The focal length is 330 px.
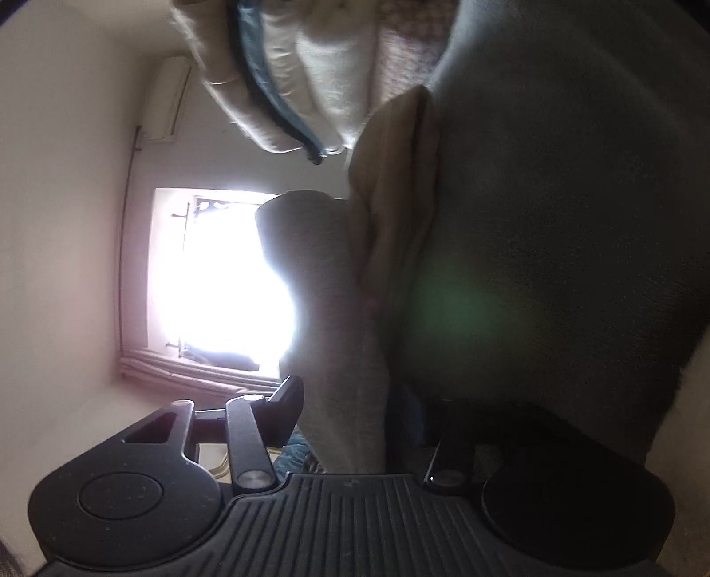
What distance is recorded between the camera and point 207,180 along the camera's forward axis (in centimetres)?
228.8

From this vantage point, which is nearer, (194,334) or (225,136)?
(225,136)

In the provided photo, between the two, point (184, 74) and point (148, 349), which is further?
point (148, 349)

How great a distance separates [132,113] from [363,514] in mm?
3158

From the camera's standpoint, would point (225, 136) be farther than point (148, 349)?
No

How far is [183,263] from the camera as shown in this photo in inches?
110.68

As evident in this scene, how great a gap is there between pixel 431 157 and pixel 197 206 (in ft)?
10.12

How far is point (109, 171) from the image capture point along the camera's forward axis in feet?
6.59

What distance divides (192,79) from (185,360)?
95.90 inches

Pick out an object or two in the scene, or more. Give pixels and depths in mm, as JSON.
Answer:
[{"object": "beige garment", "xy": [390, 178], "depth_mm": 159}]

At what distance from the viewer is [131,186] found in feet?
7.50

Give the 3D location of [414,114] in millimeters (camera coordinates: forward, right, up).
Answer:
(150, 32, 99)

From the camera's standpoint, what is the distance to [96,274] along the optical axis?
2136 mm

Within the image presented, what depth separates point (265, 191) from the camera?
2.29 meters

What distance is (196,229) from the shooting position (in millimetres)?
2780

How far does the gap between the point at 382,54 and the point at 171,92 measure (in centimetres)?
280.3

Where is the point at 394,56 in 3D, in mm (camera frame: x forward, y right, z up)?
(191, 30, 182)

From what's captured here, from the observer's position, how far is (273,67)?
20.6 cm
